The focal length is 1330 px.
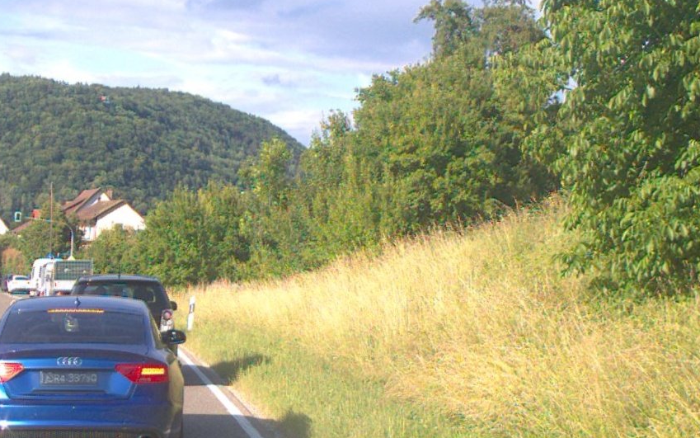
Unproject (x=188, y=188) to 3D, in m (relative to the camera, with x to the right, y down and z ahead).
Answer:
(-9.69, -1.76, 79.33)

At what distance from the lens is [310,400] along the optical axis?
14.8 metres

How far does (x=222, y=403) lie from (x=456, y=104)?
105 ft

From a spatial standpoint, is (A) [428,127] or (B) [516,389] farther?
(A) [428,127]

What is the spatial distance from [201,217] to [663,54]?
64191 mm

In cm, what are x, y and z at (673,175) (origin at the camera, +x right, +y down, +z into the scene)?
(404, -51, 1730)

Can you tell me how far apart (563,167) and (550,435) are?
6188 mm

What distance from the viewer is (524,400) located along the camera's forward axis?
39.7ft

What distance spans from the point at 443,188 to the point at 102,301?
116 ft

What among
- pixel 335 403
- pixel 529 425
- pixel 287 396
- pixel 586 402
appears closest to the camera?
pixel 586 402

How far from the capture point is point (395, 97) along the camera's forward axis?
52.2m

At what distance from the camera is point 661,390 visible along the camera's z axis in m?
10.7

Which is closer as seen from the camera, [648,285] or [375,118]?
[648,285]

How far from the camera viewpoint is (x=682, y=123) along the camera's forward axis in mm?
17522

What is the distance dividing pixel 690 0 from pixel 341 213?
969 inches

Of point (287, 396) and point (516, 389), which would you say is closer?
point (516, 389)

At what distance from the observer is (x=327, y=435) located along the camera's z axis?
12443 millimetres

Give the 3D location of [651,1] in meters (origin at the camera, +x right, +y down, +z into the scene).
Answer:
(3.44, -2.37, 15.85)

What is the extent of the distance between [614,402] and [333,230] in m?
29.1

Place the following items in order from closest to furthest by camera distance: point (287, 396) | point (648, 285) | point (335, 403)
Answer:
point (335, 403) < point (287, 396) < point (648, 285)

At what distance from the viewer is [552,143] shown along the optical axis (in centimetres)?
2012

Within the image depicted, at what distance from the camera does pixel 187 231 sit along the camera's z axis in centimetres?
7727

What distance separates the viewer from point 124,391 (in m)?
10.0
